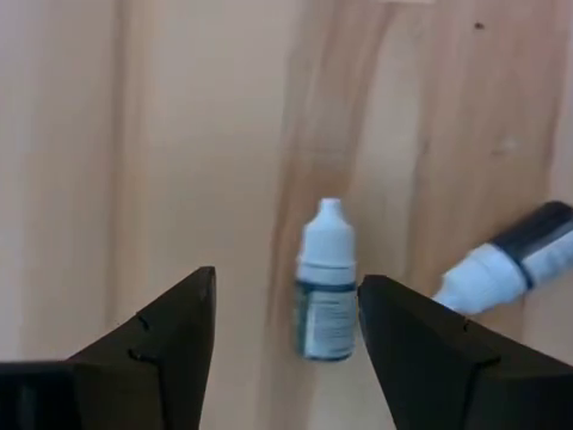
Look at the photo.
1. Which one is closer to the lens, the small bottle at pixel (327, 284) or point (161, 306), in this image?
When the small bottle at pixel (327, 284) and point (161, 306) are compared by distance to the camera, the closer is point (161, 306).
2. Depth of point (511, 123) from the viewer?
Along the camera's viewing axis, point (511, 123) is 130 millimetres out.
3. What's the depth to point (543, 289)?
The distance between the lens and point (543, 289) is 135 millimetres.
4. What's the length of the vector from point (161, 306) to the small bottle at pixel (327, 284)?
As the crow flies, point (161, 306) to the small bottle at pixel (327, 284) is 53 millimetres.
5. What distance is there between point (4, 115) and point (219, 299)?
From point (4, 115) to point (219, 299) it is 97 millimetres.
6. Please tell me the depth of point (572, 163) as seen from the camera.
Along the camera's viewing axis, point (572, 163) is 132 millimetres out.
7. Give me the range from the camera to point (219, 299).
From the lens, point (219, 299) is about 132 millimetres away.
